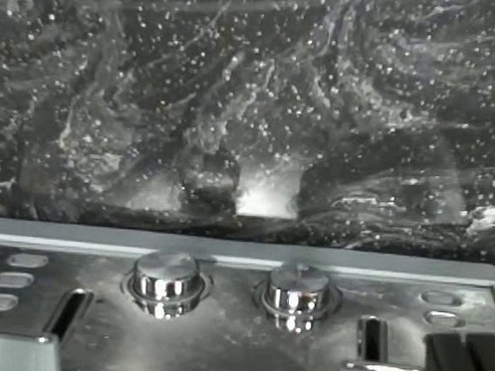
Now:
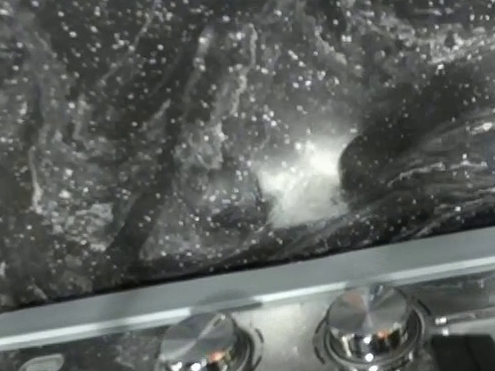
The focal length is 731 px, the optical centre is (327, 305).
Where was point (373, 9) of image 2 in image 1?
[358, 76]
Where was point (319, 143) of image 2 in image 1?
[292, 158]
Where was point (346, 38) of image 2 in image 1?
[334, 90]
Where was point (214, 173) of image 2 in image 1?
[208, 157]
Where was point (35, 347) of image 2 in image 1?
[22, 248]
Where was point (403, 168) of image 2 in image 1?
[347, 195]
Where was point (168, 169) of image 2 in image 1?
[175, 144]
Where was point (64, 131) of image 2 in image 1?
[107, 91]
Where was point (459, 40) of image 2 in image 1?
[410, 115]
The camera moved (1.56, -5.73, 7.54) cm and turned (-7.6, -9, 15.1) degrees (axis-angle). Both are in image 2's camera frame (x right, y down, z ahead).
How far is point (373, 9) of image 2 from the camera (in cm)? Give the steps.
In image 1: (358, 76)
Lens distortion: small
With the camera's turn undone = (358, 76) rotated by (7.6, 9, -15.1) degrees = (400, -54)
Parallax in y = -54 - 9 = -63 px
Pixels from centre = -54 - 305 = -359 px
Depth = (focal length × move down - pixels from centre × move ahead) / parallax = (731 × (-5.73) - (-359) × 7.54) / (-63) = (-4188.63 - (-2706.86)) / (-63) = -1481.77 / (-63) = 23.5 cm
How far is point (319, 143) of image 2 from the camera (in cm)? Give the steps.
In image 1: (292, 158)
Lens distortion: small
With the camera's turn undone = (292, 158) rotated by (7.6, 9, -15.1) degrees = (355, 54)
Parallax in y = 54 - 143 = -89 px
Pixels from centre = 54 - 305 = -251 px
Depth = (focal length × move down - pixels from centre × move ahead) / parallax = (731 × (-5.73) - (-251) × 7.54) / (-89) = (-4188.63 - (-1892.54)) / (-89) = -2296.09 / (-89) = 25.8 cm
